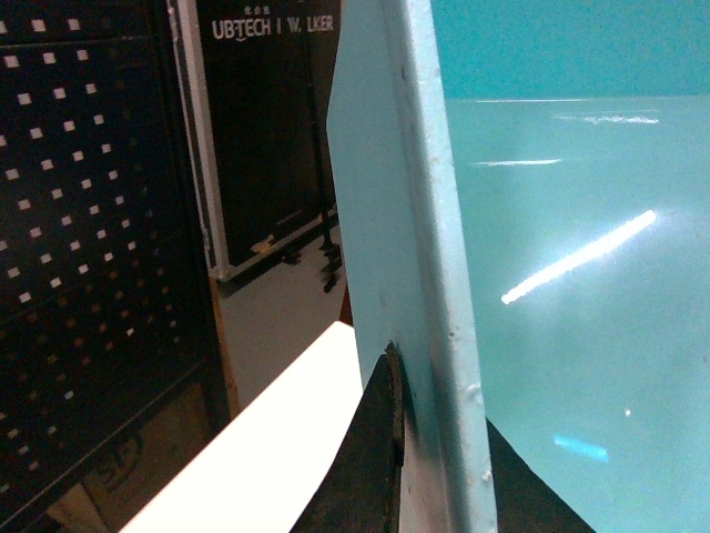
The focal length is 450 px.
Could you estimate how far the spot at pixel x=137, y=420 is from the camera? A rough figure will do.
0.77m
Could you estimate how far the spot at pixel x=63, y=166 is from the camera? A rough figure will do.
0.54m
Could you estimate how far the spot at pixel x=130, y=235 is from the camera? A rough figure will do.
0.65m
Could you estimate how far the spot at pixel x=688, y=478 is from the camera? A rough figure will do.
0.17m
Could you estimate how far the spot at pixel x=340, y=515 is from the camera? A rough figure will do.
0.06m
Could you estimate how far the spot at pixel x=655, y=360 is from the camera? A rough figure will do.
0.17m
